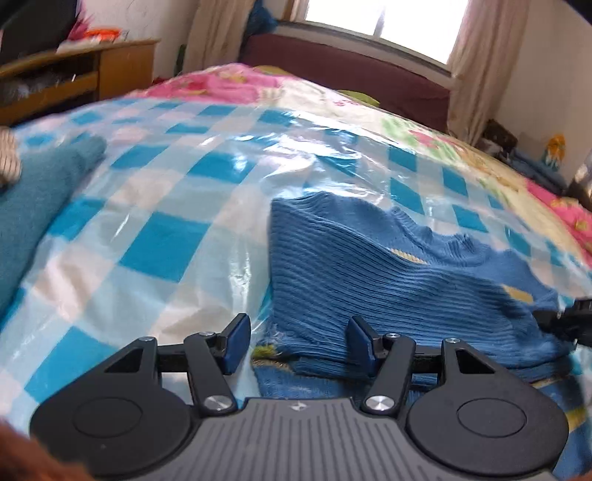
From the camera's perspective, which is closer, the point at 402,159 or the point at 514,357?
the point at 514,357

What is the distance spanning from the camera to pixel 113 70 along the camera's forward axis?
0.762 m

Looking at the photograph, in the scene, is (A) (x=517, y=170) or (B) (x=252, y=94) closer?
(B) (x=252, y=94)

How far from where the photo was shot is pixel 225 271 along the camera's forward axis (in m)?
0.178

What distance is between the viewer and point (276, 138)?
0.364 m

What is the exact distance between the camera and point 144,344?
0.085 metres

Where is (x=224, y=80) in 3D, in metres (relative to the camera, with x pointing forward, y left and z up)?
(0.656, 0.210, 0.503)

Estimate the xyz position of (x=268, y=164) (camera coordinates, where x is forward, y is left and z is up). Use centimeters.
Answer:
(28.4, 3.1, 9.8)

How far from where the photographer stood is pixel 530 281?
9.83 inches

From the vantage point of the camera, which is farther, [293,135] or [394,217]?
[293,135]

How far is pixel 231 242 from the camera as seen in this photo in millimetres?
194

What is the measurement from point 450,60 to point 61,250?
254.0cm

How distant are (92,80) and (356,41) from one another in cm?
186.3

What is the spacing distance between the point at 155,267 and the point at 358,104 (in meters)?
0.910

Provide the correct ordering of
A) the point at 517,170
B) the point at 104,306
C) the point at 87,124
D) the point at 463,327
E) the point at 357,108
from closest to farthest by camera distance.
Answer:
the point at 104,306, the point at 463,327, the point at 87,124, the point at 357,108, the point at 517,170

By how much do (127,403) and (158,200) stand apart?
19.4cm

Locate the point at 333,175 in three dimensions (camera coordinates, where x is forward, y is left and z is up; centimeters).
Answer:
(31.5, -4.3, 9.6)

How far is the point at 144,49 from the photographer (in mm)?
855

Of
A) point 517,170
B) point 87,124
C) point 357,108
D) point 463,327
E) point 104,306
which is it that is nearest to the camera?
point 104,306

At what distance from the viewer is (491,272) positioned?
255 millimetres

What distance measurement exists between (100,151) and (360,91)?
195.4 centimetres

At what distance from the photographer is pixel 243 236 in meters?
0.201

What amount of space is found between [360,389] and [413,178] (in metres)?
0.361
